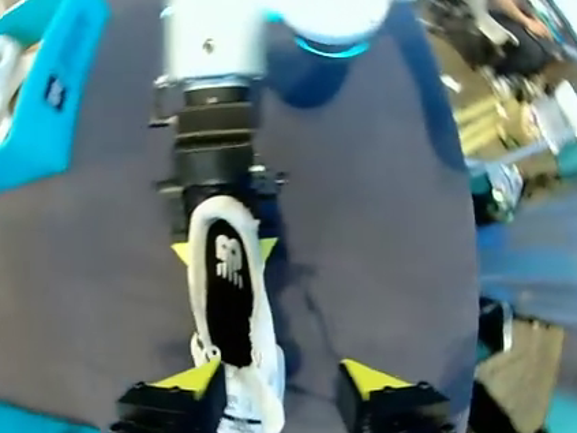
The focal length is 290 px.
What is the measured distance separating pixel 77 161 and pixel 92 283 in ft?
0.62

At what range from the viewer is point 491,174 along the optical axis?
91.6 centimetres

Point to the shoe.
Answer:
[238, 368]

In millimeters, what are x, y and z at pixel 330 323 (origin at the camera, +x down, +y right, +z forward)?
(139, 56, 359)

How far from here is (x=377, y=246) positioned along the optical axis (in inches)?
15.05

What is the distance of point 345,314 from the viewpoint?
0.36m

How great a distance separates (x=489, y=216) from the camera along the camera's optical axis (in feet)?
2.93

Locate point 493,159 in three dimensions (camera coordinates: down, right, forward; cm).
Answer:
(-36.9, 117.0, 134.1)

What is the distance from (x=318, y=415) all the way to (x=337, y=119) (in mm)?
429

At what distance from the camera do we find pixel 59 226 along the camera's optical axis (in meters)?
0.34

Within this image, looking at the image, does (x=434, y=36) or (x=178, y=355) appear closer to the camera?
(x=178, y=355)

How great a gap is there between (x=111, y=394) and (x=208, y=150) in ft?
1.23

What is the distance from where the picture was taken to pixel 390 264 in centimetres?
38.1

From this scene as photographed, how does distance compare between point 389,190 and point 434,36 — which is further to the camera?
point 434,36

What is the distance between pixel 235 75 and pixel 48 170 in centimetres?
33.8

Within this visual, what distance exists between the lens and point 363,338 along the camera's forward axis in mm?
361

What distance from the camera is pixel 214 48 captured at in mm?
205

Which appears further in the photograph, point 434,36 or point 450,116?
point 434,36
